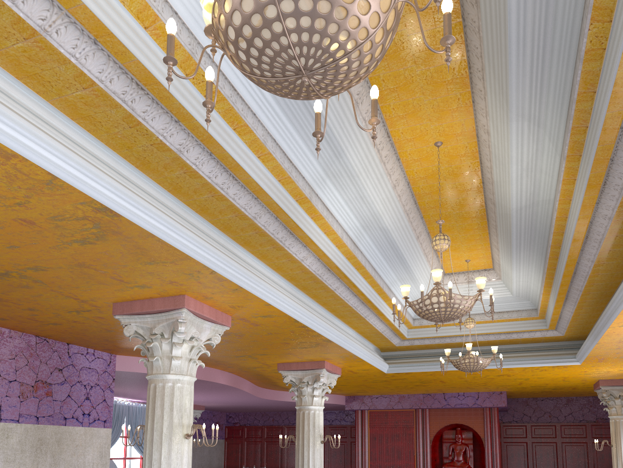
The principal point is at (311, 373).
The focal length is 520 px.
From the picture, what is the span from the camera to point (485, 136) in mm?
5516

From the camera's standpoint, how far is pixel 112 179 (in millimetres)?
3731

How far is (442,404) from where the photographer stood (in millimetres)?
16066

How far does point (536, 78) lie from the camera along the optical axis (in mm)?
4152

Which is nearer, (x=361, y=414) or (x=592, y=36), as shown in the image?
(x=592, y=36)

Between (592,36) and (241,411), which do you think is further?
(241,411)

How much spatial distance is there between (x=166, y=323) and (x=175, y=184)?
6.55 ft

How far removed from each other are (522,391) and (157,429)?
12328mm

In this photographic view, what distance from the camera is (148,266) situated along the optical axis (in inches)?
199

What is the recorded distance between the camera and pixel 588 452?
54.0 feet

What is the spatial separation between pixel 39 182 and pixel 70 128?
0.57 meters

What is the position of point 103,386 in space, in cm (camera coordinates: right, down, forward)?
(-382, 23, 958)

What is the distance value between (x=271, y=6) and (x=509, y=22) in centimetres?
272

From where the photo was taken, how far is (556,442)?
16.8 m

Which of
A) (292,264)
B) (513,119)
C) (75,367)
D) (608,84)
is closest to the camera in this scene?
(608,84)

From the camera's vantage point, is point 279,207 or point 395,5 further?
point 279,207

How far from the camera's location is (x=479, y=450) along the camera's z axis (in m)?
16.3

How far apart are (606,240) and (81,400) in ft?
27.0

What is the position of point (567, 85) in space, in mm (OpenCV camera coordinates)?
(1982, -2233, 4036)

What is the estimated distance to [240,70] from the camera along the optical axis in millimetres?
2037

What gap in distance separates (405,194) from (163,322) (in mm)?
3546

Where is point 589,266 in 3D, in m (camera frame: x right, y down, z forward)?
(3.51, -1.36, 6.58)

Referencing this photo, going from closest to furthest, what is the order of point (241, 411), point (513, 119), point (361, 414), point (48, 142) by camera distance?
point (48, 142) < point (513, 119) < point (361, 414) < point (241, 411)
